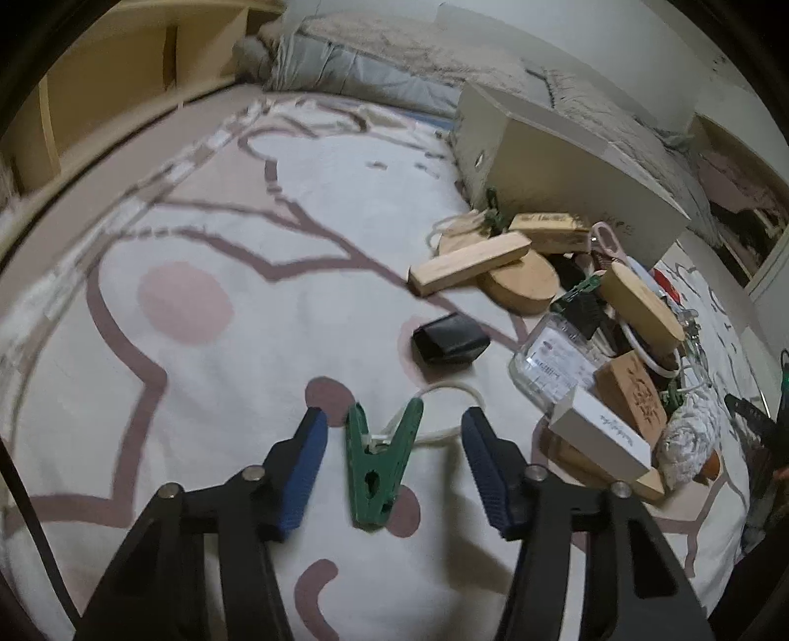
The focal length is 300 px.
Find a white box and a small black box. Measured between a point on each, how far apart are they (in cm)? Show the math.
White box: pixel (599, 434), depth ≈ 11.5 cm
Small black box: pixel (449, 340), depth ≈ 14.3 cm
Offset in the image plane ≈ 8.5 cm
Depth offset = 14.3 − 11.5 = 2.8 cm
Straight-line distance = √(offset in the image plane² + depth offset²) = √(8.5² + 2.8²) = 8.9 cm
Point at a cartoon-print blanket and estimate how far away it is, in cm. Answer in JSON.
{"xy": [222, 247], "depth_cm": 15.9}
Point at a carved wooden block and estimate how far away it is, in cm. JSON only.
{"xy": [631, 395], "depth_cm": 13.7}
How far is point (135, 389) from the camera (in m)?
0.098
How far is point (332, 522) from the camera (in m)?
0.096
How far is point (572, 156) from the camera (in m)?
0.214
